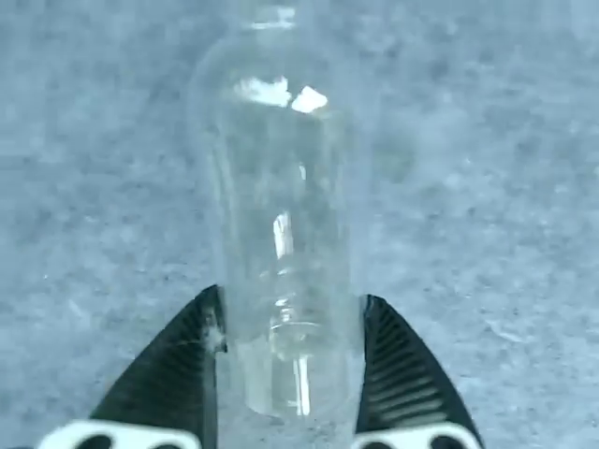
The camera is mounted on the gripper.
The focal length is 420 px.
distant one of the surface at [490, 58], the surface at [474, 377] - the surface at [474, 377]
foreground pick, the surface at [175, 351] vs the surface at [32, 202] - the surface at [175, 351]
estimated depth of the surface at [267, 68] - 10.6 centimeters
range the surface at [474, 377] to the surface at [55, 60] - 16.4 centimeters
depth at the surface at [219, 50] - 11.1 centimeters
